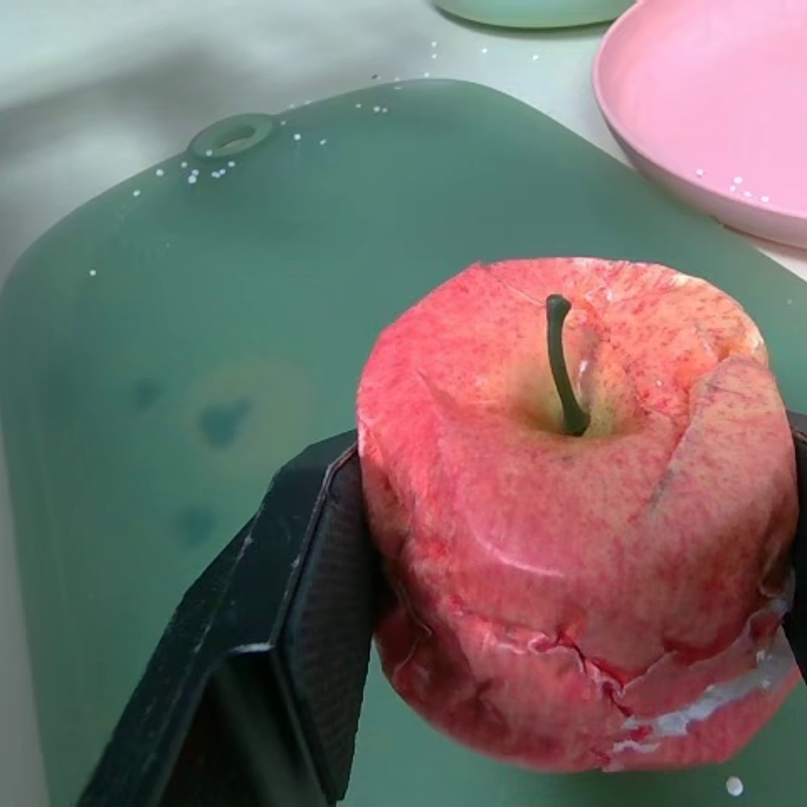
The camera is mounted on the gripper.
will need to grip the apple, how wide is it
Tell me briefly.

My estimate is 5 centimeters.

